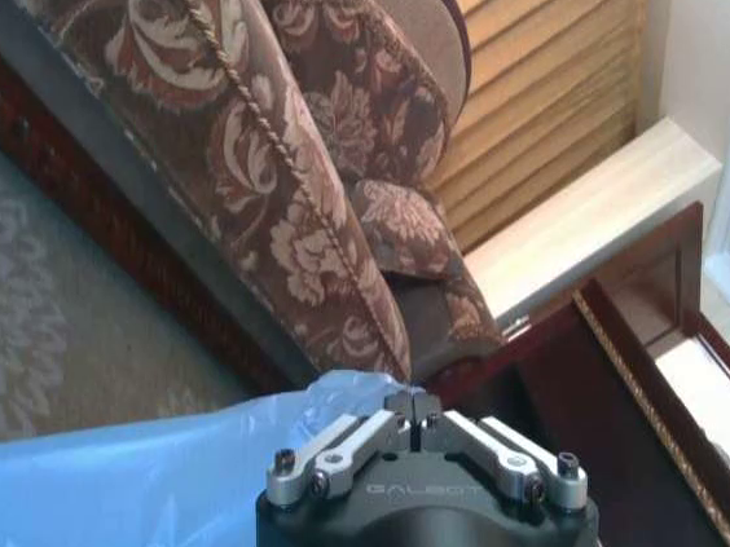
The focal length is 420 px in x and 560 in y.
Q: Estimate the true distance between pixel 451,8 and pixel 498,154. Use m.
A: 1.51 m.
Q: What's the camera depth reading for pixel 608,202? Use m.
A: 2.65 m.
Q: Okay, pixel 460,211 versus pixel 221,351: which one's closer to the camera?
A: Pixel 221,351.
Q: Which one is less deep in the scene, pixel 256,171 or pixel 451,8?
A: Pixel 256,171.
